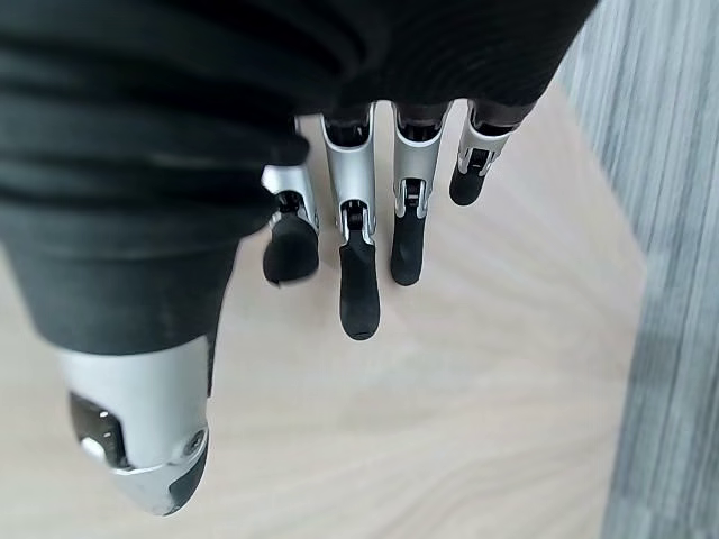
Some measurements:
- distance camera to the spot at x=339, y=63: 6.0 centimeters
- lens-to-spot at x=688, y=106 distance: 59.0 centimeters
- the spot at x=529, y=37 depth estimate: 7.8 centimeters
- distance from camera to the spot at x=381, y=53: 6.6 centimeters
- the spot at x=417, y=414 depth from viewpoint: 24.9 centimeters
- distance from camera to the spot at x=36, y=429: 11.8 centimeters
